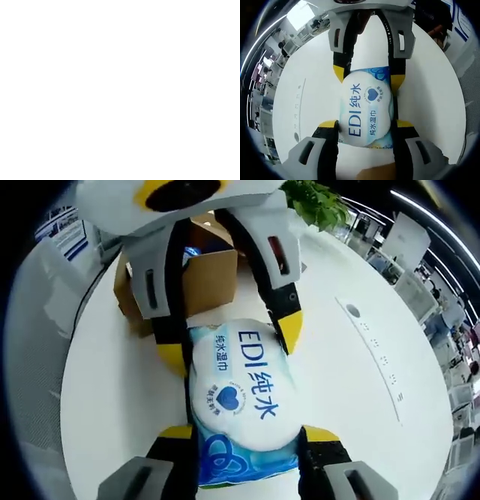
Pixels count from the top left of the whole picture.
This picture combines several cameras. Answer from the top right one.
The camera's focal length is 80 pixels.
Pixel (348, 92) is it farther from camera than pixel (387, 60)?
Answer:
no
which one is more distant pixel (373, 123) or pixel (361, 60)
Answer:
pixel (361, 60)
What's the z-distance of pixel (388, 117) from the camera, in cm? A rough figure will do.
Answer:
9 cm
